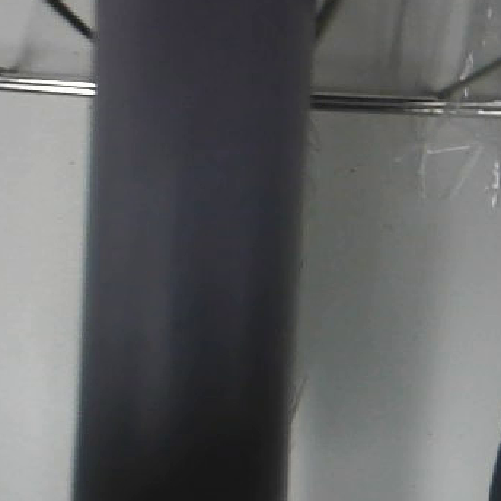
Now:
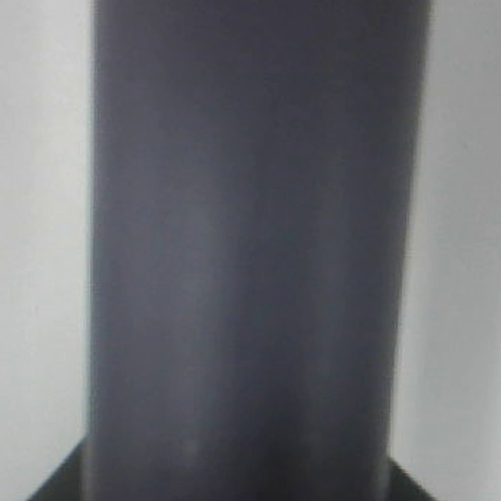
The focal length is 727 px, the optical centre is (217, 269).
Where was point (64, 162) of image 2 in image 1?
out of view
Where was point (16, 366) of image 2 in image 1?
out of view
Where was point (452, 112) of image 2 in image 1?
[429, 491]
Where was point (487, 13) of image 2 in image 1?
[474, 393]
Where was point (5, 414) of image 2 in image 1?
out of view
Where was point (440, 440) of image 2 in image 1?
out of view
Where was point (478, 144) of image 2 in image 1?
out of view
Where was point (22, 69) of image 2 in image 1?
out of view
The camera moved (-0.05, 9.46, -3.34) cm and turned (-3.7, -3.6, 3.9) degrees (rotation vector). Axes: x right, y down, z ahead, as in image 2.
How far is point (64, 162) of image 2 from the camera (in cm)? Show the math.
Same point in image 1: out of view, so can't triangulate
Estimated depth: about 25.8 cm
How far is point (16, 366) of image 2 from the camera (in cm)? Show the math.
Same point in image 1: out of view, so can't triangulate
Estimated depth: about 28.3 cm
